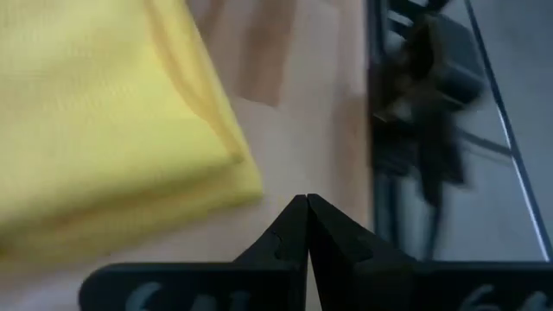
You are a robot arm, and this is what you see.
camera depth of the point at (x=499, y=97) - 1.839 m
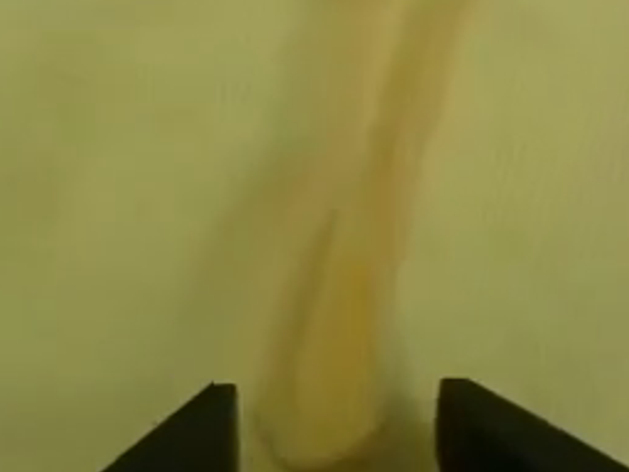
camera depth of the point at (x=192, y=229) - 0.132 m
